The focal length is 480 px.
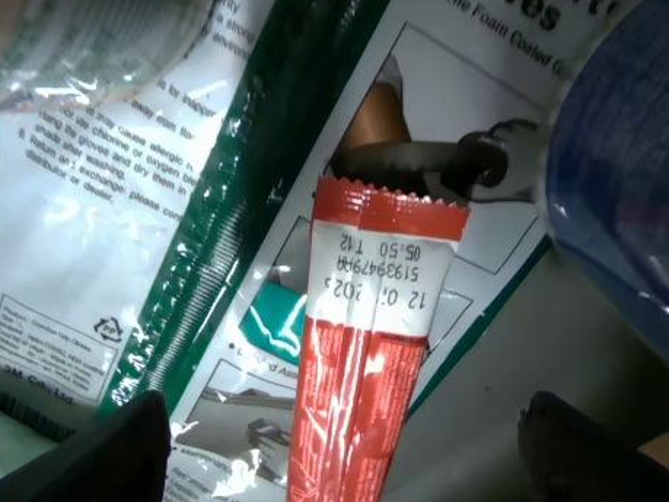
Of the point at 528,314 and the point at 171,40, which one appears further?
the point at 528,314

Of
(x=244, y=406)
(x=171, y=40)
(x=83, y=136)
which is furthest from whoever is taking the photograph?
(x=244, y=406)

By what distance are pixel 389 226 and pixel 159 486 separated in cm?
7.1

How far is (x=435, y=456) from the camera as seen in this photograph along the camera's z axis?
5.98 inches

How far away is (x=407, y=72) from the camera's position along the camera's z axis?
9.9 centimetres

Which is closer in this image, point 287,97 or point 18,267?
point 287,97

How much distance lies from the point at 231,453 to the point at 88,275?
0.069m

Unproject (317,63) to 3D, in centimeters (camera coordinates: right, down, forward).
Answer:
(-0.4, -4.0, 10.0)

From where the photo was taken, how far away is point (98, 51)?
0.236 feet

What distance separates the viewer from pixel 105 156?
114 millimetres

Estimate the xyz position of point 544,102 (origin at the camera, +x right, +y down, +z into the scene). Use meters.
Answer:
(0.045, -0.031, 0.099)

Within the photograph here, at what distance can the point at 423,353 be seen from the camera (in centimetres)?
12.2

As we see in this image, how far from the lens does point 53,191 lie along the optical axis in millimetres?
119

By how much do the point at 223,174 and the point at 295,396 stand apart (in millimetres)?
63

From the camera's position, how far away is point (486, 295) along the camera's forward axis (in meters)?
0.124

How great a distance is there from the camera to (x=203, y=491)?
0.156m

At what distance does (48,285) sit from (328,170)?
0.278 feet

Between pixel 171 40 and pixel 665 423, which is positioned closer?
pixel 171 40

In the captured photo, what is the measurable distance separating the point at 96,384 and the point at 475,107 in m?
0.130

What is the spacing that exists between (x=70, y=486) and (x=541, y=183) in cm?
10.5

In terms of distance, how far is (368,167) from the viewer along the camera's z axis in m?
0.107

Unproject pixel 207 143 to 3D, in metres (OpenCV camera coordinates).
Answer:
(-0.029, -0.025, 0.110)

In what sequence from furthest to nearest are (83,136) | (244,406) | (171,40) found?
(244,406)
(83,136)
(171,40)
